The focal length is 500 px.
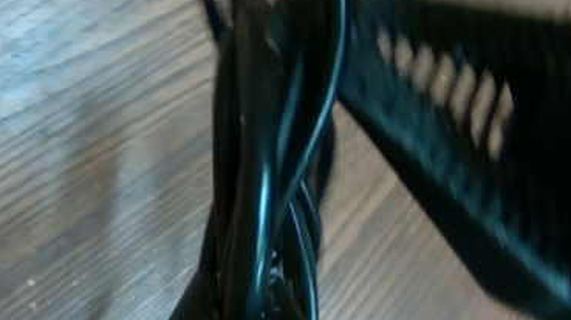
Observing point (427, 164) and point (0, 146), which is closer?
point (427, 164)

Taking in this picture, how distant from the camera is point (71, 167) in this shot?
0.782 feet

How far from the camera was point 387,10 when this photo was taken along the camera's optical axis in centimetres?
11.3

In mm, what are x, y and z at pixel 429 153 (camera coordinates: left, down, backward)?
(-27, -1, -98)

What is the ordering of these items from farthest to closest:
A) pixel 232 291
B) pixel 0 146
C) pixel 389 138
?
1. pixel 0 146
2. pixel 389 138
3. pixel 232 291

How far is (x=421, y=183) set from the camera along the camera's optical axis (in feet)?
0.321

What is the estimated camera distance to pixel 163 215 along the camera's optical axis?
260mm

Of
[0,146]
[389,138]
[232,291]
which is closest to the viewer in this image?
[232,291]

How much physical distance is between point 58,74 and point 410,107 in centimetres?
19.3

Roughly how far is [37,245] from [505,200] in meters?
0.210

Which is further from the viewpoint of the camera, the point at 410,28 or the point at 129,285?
the point at 129,285

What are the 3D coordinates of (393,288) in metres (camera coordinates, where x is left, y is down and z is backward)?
(-0.068, 0.081, -0.333)

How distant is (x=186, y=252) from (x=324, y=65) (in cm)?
18.8

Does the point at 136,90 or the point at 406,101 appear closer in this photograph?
the point at 406,101

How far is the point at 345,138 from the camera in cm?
31.7

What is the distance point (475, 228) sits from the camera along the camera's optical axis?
0.308 ft

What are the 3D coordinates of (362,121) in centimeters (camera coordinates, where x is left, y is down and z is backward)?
(-1.5, -0.8, -10.3)

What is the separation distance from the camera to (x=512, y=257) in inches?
3.61

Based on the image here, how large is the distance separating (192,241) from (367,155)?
12.5 cm

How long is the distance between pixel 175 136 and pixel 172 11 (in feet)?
0.223

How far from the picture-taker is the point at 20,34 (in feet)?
0.744

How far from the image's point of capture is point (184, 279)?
10.48 inches

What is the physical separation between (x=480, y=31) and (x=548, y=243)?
4.8 centimetres
